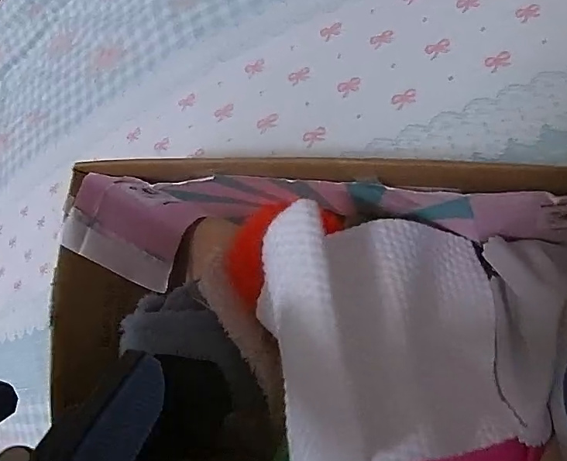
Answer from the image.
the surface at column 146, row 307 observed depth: 0.27 m
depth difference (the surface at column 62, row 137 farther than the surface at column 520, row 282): 0.28 m
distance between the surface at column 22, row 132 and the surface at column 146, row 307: 0.37 m
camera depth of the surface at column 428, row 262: 0.17 m
